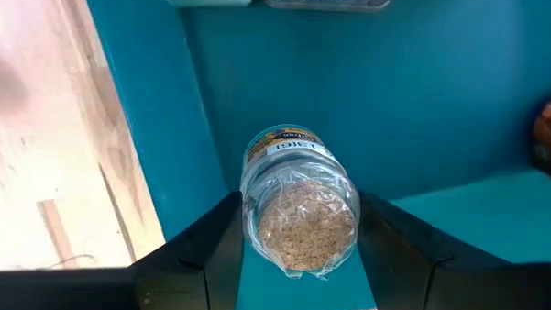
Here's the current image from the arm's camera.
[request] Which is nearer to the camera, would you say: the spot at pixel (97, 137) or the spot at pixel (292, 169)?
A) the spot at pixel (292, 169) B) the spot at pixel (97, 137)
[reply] A
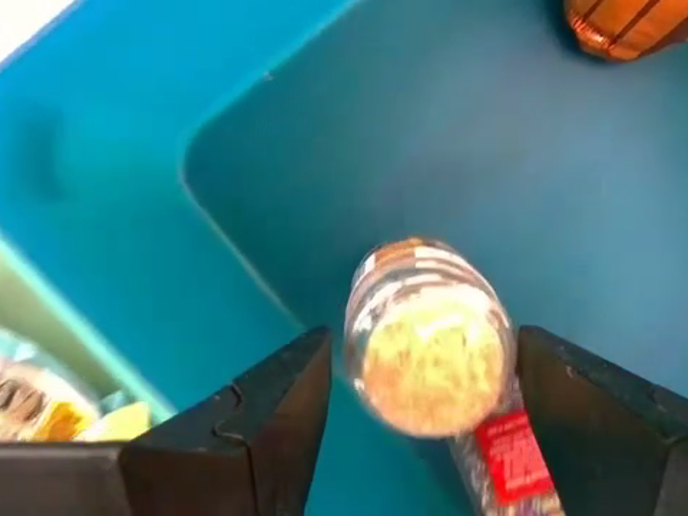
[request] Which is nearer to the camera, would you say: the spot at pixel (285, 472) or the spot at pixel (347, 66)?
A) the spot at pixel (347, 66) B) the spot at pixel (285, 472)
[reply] B
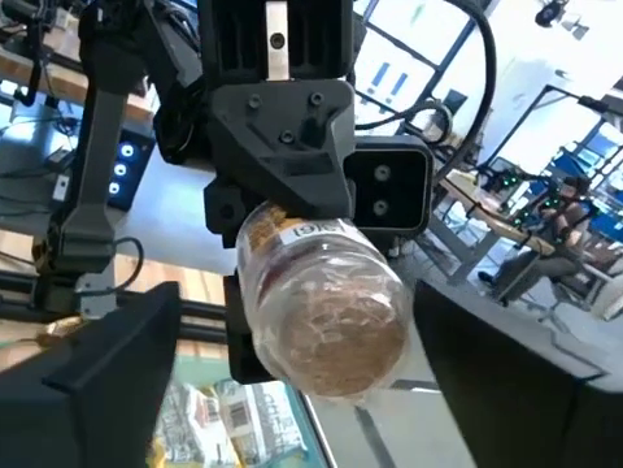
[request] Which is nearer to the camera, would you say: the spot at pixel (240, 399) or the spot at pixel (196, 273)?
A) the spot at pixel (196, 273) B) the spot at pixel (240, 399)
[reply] B
